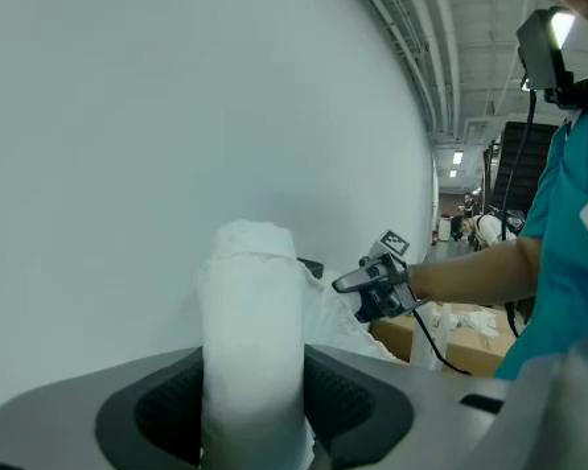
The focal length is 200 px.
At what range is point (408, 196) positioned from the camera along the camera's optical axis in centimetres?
147.4

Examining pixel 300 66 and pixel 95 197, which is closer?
pixel 95 197

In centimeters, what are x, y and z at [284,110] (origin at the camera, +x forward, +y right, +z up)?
(36.9, -1.1, 24.9)

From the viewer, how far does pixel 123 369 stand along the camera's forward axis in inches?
2.13

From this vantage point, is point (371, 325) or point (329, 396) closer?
point (329, 396)

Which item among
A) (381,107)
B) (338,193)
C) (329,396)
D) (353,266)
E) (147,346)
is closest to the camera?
(329,396)

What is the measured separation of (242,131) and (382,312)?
0.406 meters

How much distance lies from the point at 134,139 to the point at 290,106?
309mm

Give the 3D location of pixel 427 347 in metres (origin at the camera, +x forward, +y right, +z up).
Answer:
(0.511, 0.412, -0.324)

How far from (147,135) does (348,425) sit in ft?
1.011

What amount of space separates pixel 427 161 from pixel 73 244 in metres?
3.779

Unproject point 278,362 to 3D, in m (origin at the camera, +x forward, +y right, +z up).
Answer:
(0.091, -0.006, -0.065)

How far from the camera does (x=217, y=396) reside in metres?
0.078

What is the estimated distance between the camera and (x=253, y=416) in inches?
3.00

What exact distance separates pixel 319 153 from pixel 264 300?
1.444 feet

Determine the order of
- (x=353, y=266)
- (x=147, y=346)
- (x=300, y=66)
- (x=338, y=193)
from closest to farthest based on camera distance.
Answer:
(x=147, y=346) → (x=300, y=66) → (x=338, y=193) → (x=353, y=266)

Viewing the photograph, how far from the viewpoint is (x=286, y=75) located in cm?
36.7

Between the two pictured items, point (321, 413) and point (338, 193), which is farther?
point (338, 193)

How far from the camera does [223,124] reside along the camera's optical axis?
0.269 meters

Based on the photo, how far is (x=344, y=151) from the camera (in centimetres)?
57.0

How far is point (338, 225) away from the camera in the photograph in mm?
564

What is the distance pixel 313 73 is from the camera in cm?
44.5

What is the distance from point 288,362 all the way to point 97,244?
0.737 feet
